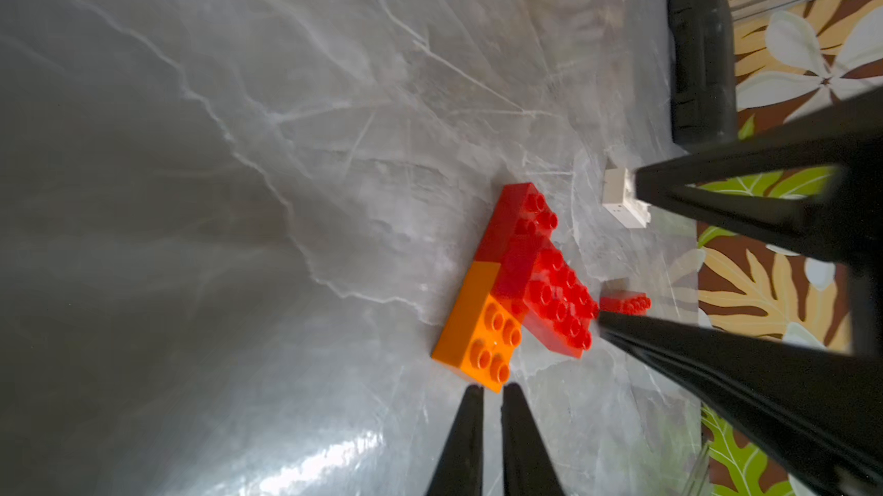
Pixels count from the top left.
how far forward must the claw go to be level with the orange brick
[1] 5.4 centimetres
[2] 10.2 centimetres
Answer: [1] 5.4 centimetres
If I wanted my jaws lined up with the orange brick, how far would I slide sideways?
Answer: Left 0.4 centimetres
